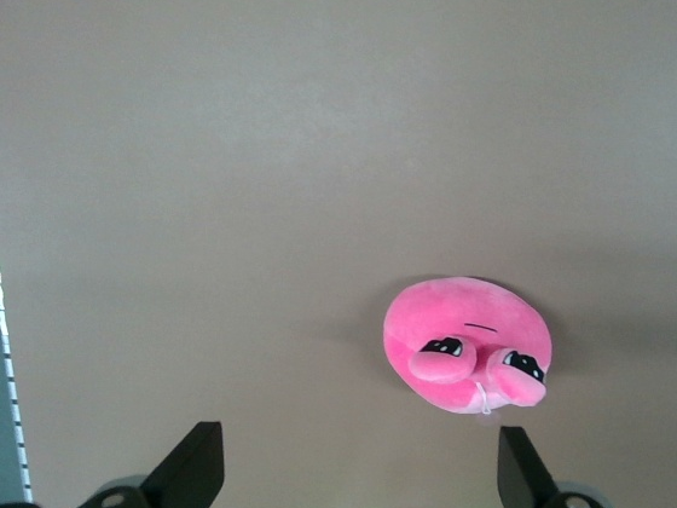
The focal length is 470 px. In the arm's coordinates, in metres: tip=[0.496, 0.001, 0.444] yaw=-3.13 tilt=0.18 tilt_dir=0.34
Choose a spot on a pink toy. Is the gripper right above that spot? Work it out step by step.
Pink toy: at (466, 342)
Where the gripper would land: (437, 286)
Offset right in the picture ≈ 0.033 m
Offset up in the picture ≈ -0.040 m
Picture right, in the arm's axes = (cos(yaw), sin(yaw)) = (cos(-3.13), sin(-3.13)) = (-1.000, -0.012)
Picture up, in the arm's axes = (-sin(yaw), cos(yaw)) = (0.012, -1.000)
Move = offset right * picture right + offset up * picture up = 0.033 * (-1.000, -0.012) + (-0.040) * (0.012, -1.000) = (-0.033, 0.040) m
Target = tip + move = (0.496, 0.001) + (-0.033, 0.040) = (0.463, 0.041) m
Length of the move = sqrt((-0.033)^2 + 0.040^2) = 0.052 m
Lined up (within 0.02 m)? 0.052 >= 0.02, so no
